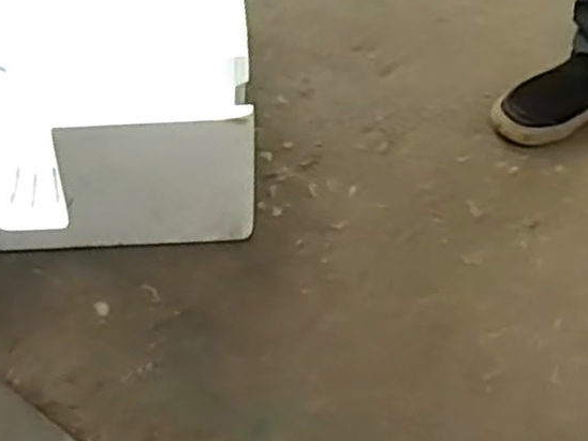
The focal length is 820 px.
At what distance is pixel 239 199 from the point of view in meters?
1.044

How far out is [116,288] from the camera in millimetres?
1031

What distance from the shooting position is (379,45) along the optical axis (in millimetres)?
1444

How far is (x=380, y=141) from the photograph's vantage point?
1.248m

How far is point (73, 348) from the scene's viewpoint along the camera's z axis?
3.190 ft

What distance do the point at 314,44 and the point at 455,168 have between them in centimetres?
39.8

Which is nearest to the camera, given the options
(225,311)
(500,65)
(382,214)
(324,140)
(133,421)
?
(133,421)

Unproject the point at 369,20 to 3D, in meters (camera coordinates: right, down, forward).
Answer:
(0.138, -0.369, 1.506)

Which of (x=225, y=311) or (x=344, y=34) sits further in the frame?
(x=344, y=34)

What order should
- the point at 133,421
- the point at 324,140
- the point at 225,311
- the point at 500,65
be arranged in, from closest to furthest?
the point at 133,421
the point at 225,311
the point at 324,140
the point at 500,65

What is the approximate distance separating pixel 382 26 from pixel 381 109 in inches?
10.30

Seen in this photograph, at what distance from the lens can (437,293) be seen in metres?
1.043

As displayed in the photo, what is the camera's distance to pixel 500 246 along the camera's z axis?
110.3 centimetres

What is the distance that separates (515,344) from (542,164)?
12.72 inches

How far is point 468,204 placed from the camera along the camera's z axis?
3.789ft

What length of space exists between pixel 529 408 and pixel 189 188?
1.522 feet

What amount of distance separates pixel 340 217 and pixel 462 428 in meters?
0.332

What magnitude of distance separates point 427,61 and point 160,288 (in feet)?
2.117

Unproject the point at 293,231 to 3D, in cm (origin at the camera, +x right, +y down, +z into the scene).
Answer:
(-0.2, 1.4, 110.8)

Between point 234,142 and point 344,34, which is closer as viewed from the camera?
point 234,142

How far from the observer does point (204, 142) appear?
96.3cm

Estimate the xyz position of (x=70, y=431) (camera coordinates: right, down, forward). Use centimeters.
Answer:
(-24.7, 23.2, 89.7)
